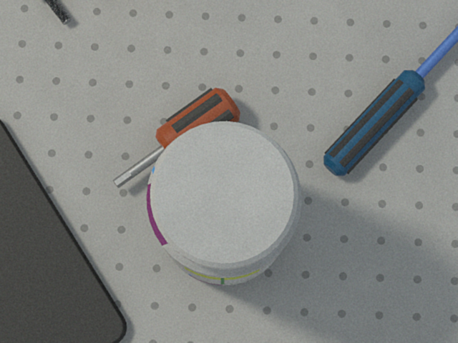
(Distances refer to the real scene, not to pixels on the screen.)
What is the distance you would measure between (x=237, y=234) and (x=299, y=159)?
0.499 ft

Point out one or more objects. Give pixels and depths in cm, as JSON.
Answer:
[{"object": "jar", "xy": [224, 201], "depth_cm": 51.6}]

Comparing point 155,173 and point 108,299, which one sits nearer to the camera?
point 155,173

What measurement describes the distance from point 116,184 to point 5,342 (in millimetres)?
103

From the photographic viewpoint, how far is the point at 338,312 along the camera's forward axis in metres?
0.65

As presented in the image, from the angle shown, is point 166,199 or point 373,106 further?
point 373,106

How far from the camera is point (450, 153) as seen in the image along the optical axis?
2.163 feet

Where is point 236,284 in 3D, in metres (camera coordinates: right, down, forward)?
(0.004, 0.062, 0.649)

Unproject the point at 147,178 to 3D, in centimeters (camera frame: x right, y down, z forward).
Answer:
(-4.5, 0.4, 65.6)

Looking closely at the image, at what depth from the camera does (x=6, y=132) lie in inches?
25.66

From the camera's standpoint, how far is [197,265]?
0.53 meters

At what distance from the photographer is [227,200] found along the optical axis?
51.6 centimetres

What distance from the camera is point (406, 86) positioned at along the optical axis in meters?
0.65

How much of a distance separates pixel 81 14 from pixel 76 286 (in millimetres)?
153

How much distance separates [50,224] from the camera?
2.115ft

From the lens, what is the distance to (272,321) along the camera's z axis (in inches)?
25.46

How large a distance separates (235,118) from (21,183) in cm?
12.2
